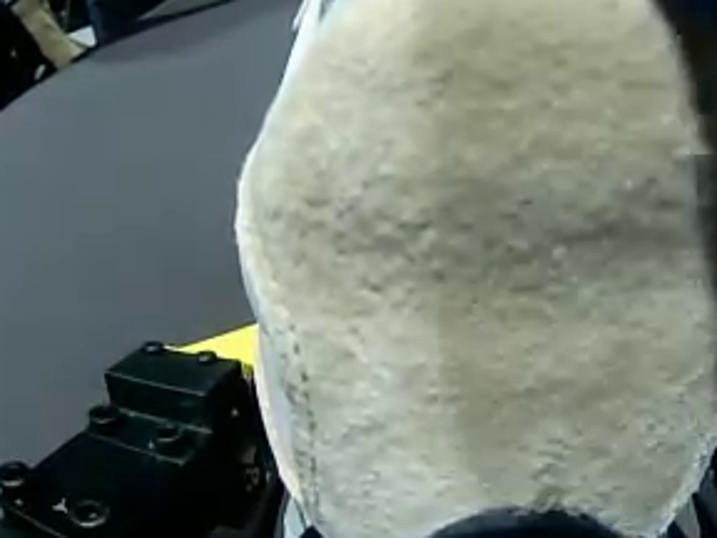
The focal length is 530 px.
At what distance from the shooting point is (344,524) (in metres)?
0.060

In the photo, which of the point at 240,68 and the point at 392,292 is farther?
the point at 240,68

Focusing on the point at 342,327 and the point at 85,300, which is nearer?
the point at 342,327

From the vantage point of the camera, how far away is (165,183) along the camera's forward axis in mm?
245

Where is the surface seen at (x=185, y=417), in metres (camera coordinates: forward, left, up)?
(0.078, 0.028, -0.024)

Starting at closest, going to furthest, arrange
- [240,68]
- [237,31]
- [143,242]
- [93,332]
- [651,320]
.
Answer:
[651,320] → [93,332] → [143,242] → [240,68] → [237,31]

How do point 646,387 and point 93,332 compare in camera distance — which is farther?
point 93,332

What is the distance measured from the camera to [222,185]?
0.238 m

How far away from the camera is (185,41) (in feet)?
1.363

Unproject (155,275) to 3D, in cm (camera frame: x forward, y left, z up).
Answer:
(19.7, 7.9, -0.6)

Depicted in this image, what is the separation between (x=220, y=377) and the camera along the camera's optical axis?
0.086 meters

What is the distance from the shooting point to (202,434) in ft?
0.250

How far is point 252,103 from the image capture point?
0.990 feet

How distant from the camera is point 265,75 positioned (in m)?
0.332

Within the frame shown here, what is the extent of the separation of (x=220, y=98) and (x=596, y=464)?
12.29 inches

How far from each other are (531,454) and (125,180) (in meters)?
0.249

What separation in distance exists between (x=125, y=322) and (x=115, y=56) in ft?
1.079

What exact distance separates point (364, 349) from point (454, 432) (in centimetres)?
1.2

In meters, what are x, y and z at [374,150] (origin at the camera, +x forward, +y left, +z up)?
(0.044, -0.001, 0.010)

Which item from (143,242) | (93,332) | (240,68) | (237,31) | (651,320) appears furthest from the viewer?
(237,31)

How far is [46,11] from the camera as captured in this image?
1.461 metres

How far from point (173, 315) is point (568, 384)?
0.159m

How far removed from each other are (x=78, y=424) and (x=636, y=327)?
0.531ft
